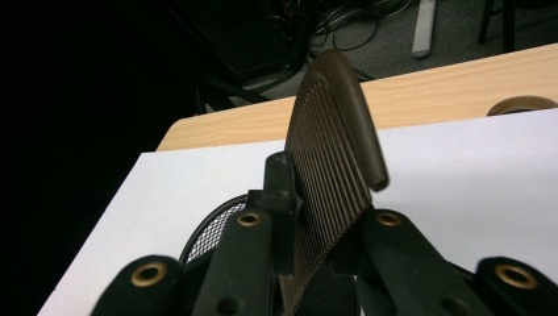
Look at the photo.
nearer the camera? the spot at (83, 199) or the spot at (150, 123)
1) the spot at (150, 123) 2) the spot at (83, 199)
2) the spot at (83, 199)
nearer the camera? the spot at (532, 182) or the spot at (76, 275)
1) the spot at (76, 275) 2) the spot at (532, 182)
2) the spot at (532, 182)
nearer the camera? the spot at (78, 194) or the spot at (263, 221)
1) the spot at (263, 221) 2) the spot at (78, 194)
1) the spot at (263, 221)
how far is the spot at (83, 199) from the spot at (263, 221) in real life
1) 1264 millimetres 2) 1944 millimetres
1) 1264 millimetres
